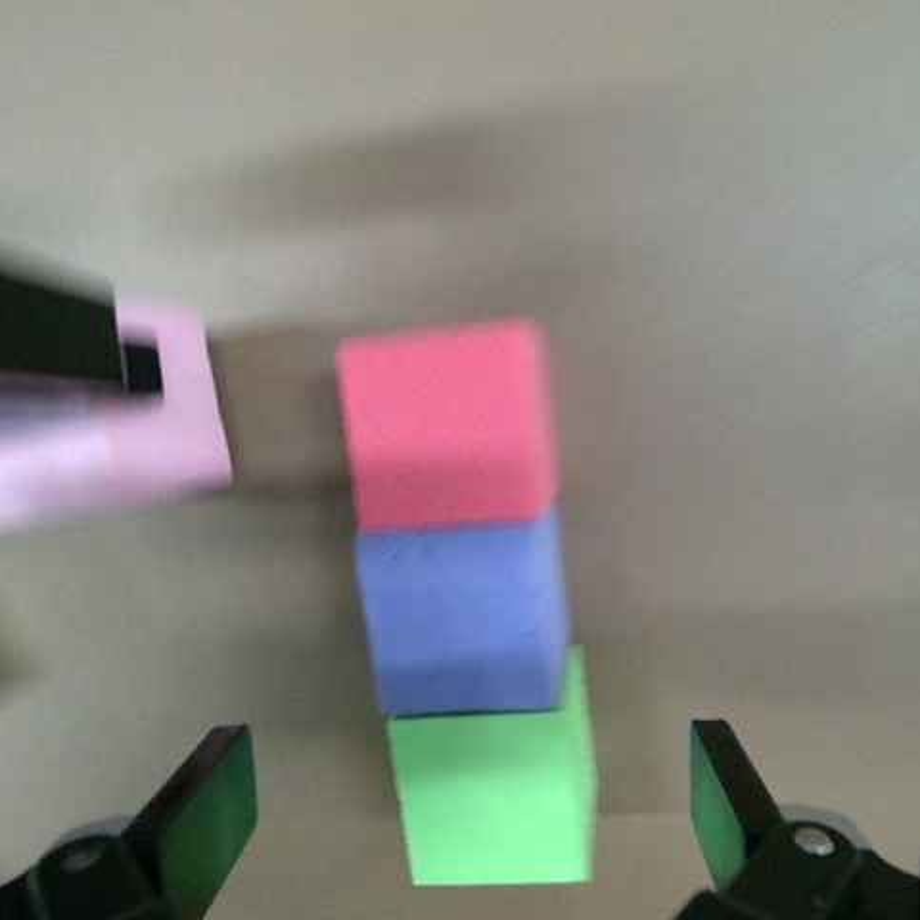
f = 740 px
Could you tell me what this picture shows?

A slightly blurry view shows red, blue and green blocks in a row between black gripper fingers with green pads, with a pale pink object and a dark piece at the left, against a plain greyish-beige background.

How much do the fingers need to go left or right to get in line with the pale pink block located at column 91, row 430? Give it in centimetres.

11.9cm left.

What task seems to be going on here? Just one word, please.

Stacking

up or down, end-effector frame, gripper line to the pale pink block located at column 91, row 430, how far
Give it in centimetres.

6.2cm up.

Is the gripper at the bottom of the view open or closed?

The gripper is open, with its two fingers spread apart.

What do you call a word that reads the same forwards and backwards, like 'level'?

It's called a palindrome.

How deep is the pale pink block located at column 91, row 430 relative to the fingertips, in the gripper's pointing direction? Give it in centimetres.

6.7cm.

